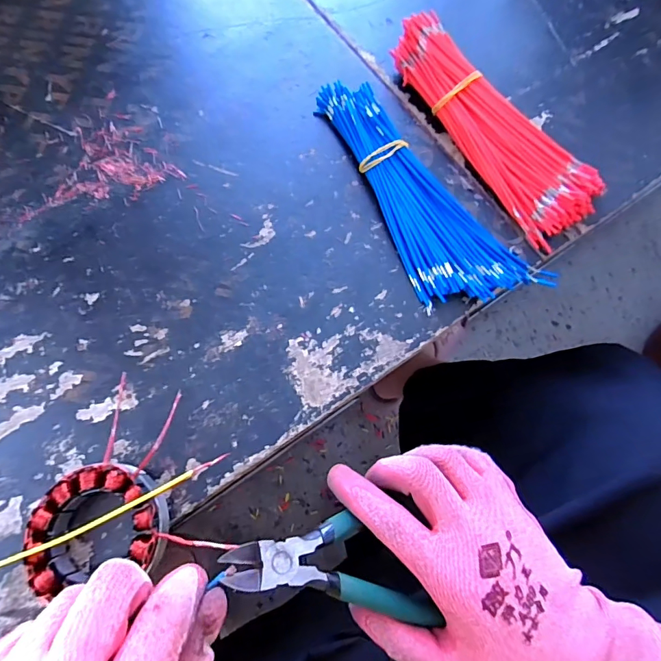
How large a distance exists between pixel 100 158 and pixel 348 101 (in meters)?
0.246

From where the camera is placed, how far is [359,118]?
0.407 metres

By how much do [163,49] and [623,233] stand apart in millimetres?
1026

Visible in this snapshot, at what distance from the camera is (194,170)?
406 mm

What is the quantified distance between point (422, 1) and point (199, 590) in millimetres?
587

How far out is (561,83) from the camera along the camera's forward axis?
45.6cm

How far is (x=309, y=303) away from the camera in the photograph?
1.227ft

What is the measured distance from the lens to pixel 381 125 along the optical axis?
40.5 centimetres

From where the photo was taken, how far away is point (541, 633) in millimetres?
214

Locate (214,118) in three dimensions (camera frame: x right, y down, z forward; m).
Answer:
(-0.116, -0.213, 0.424)

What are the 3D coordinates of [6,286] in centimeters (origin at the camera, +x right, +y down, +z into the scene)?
(-28.1, -3.8, 36.9)

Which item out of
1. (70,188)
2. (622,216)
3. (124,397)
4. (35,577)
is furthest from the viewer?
(622,216)

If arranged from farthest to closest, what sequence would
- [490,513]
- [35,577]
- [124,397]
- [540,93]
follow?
[540,93], [124,397], [35,577], [490,513]

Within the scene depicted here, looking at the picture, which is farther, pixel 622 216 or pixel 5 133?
pixel 622 216

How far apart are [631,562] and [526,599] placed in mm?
189

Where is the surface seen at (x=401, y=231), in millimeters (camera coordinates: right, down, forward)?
(63, -89, 386)

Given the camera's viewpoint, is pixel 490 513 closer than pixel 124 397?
Yes

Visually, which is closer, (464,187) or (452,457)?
(452,457)

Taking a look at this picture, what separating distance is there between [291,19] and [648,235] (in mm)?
997

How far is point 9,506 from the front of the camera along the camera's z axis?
31.9cm

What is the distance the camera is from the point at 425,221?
0.388 meters

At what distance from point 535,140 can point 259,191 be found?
0.866ft

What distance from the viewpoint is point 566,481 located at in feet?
1.253
